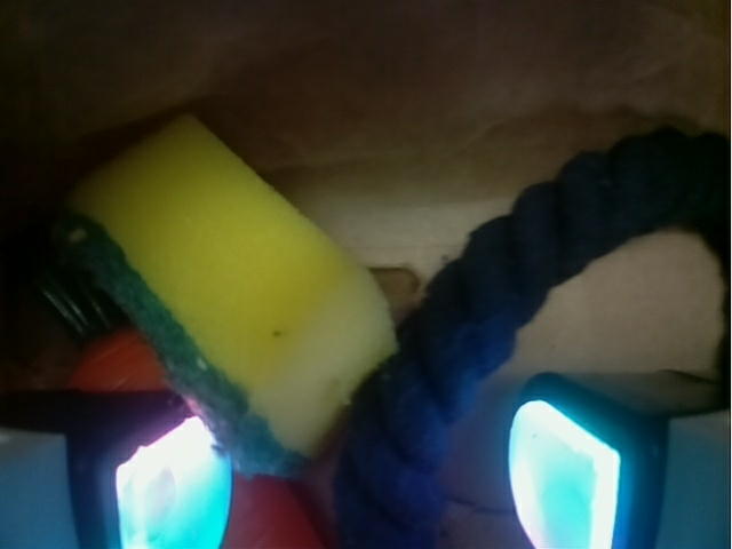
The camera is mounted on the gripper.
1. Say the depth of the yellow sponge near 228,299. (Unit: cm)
5
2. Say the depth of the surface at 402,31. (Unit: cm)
6
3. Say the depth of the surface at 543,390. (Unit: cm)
6
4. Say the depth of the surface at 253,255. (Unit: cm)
5
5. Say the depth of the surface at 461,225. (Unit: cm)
8
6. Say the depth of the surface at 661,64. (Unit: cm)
7
